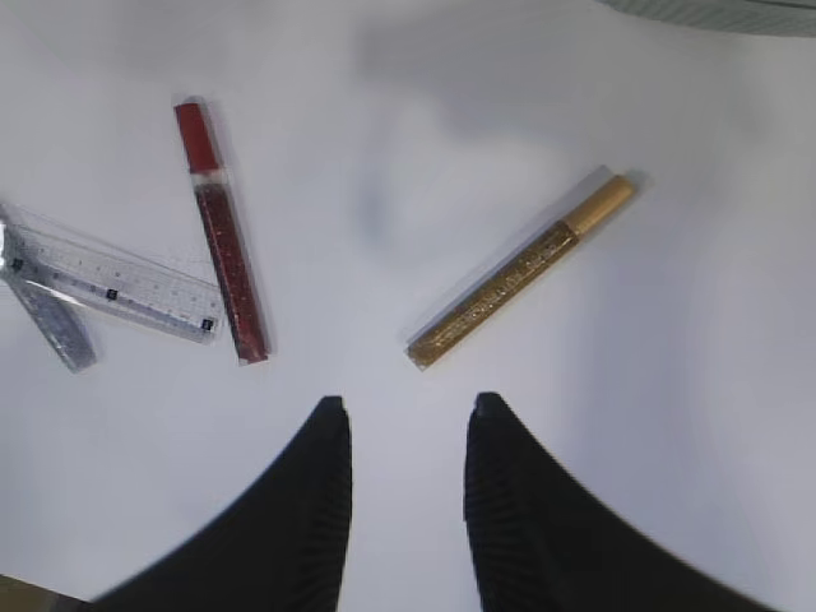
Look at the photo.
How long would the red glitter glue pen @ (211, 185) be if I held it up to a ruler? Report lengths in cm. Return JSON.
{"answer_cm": 13.1}
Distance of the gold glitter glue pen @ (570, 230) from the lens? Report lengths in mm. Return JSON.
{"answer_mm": 287}
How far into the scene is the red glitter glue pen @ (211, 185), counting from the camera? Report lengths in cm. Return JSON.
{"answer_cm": 31.0}
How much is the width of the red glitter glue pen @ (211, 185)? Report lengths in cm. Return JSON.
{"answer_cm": 1.5}
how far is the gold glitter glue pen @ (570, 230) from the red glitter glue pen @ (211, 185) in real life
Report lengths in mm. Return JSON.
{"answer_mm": 175}
